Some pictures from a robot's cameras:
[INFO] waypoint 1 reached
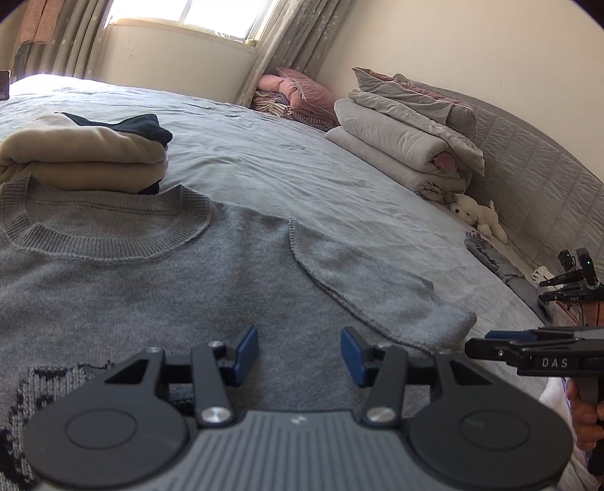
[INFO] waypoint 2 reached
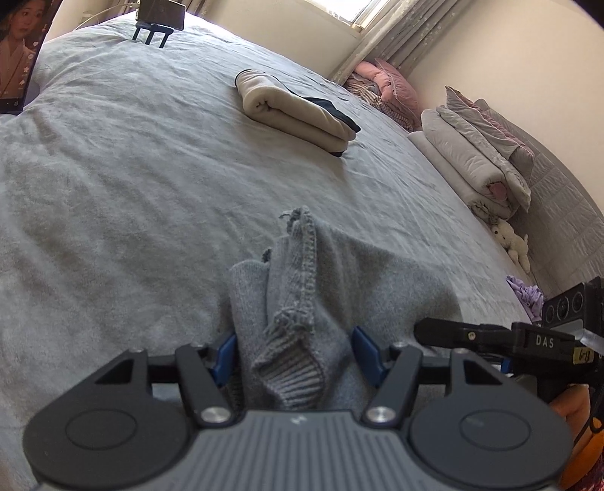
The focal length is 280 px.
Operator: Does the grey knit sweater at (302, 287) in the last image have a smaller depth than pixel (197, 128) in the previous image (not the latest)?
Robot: yep
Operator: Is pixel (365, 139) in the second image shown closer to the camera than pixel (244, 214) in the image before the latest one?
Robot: nope
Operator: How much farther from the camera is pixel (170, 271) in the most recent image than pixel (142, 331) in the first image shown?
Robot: 2.8 cm
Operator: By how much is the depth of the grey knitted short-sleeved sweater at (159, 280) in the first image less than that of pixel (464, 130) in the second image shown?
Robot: 98.5 cm
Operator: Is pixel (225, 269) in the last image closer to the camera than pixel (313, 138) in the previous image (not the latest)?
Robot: yep
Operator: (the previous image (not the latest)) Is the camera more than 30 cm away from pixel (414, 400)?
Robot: nope
